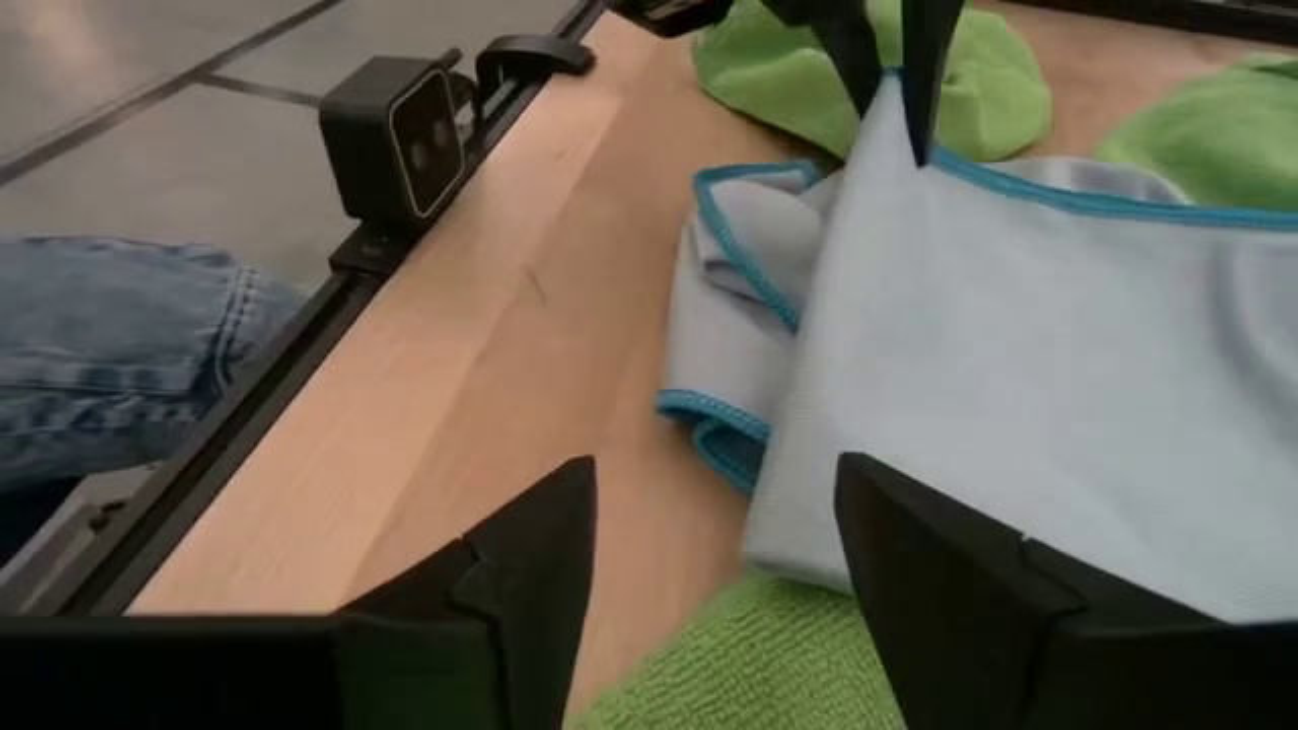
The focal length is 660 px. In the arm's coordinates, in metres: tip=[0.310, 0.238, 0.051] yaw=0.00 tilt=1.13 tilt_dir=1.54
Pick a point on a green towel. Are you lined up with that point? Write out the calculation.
Green towel: at (781, 660)
Where the gripper would land if lowered straight down: (686, 615)
Offset right in the picture: about 0.018 m
Offset up in the picture: about -0.012 m
Picture right, in the arm's axes = (cos(yaw), sin(yaw)) = (cos(0.00), sin(0.00)) = (1.000, 0.000)
Picture up, in the arm's axes = (-sin(yaw), cos(yaw)) = (0.000, 1.000)
Move = offset right * picture right + offset up * picture up = 0.018 * (1.000, 0.000) + (-0.012) * (0.000, 1.000) = (0.018, -0.012) m
Target = tip + move = (0.310, 0.238) + (0.018, -0.012) = (0.328, 0.226) m
Distance to move = sqrt(0.018^2 + (-0.012)^2) = 0.022 m
Lined up (within 0.02 m)? 0.022 >= 0.02, so no
